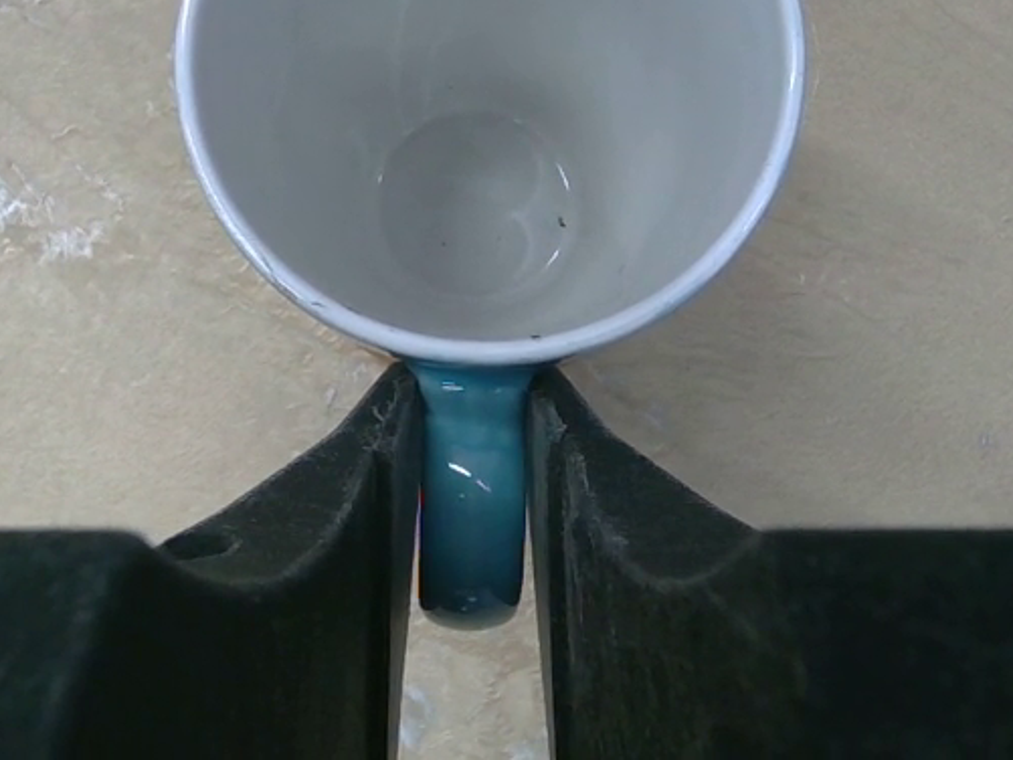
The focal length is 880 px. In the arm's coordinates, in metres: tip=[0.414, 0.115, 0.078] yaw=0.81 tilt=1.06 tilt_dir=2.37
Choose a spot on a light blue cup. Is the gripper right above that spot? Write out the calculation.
Light blue cup: pixel (492, 47)
Spot straight below the gripper: (472, 378)
Error right in the picture ≈ 0.004 m
Error up in the picture ≈ 0.069 m
Picture right, in the arm's axes = (cos(yaw), sin(yaw)) = (cos(0.81), sin(0.81)) = (0.689, 0.724)
Picture up, in the arm's axes = (-sin(yaw), cos(yaw)) = (-0.724, 0.689)
Move = error right × picture right + error up × picture up = 0.004 × (0.689, 0.724) + 0.069 × (-0.724, 0.689) = (-0.047, 0.050) m
New position = tip + move = (0.414, 0.115) + (-0.047, 0.050) = (0.367, 0.165) m
Length of the move = √((-0.047)² + 0.050²) = 0.069 m
Lined up (within 0.02 m)? 0.069 ≥ 0.02, so no
